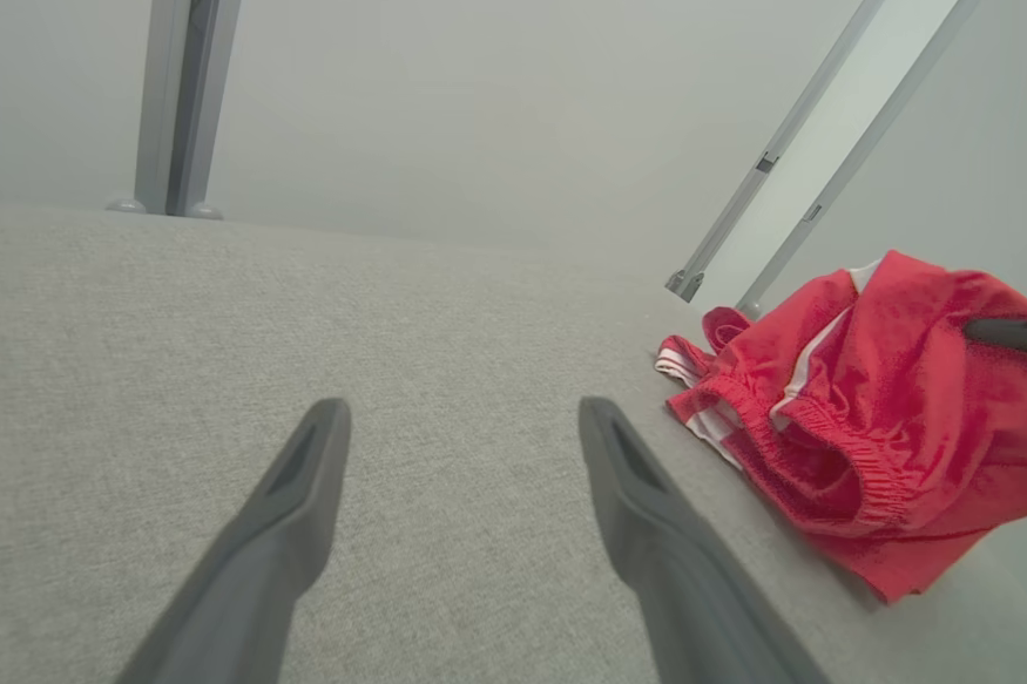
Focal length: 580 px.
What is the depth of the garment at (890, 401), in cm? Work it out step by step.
True span ≈ 16.0 cm
Edges: (784, 516), (1002, 282)
Span in the image = √((1002 − 784)² + (516 − 282)²) = 320 px
Distance = focal length × true span ÷ span in the image = 580 × 16.0 ÷ 320 = 29.0 cm
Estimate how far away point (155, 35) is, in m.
0.472
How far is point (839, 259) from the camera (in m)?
0.995
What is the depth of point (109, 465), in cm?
17.1
